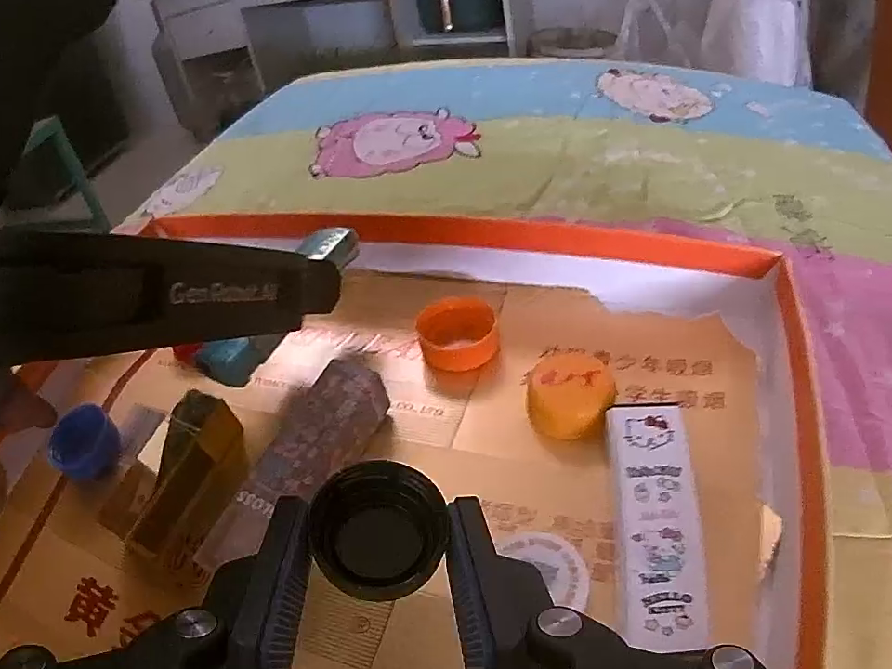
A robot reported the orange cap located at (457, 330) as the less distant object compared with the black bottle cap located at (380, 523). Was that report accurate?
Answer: no
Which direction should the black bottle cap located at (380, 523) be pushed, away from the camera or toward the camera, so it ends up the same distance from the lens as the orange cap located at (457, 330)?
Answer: away from the camera
